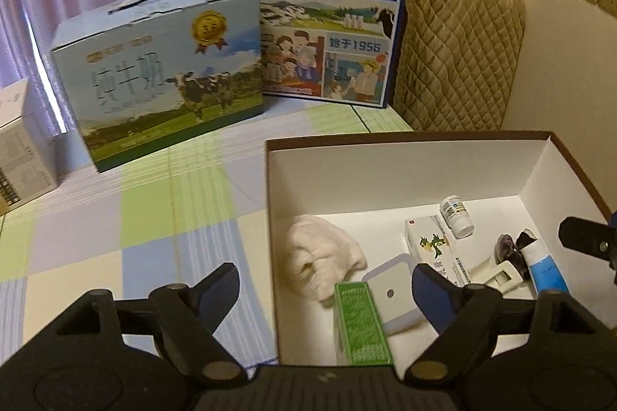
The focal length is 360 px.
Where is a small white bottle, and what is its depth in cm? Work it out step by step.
Pixel: (455, 215)
Edges: (445, 198), (468, 236)
Span in the image = √((468 − 445)² + (236 − 198)²) = 44 px
Physical span ≈ 5.3 cm
Distance = focal length × physical span / span in the image = 360 × 5.3 / 44 = 43.4 cm
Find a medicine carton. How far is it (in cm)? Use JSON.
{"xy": [436, 248], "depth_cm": 34.5}
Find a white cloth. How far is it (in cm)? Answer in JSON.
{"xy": [319, 256], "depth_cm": 31.4}
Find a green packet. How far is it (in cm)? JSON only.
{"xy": [362, 323], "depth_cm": 24.7}
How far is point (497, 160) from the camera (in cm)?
39.4
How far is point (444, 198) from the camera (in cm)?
42.9
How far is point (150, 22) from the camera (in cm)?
35.0
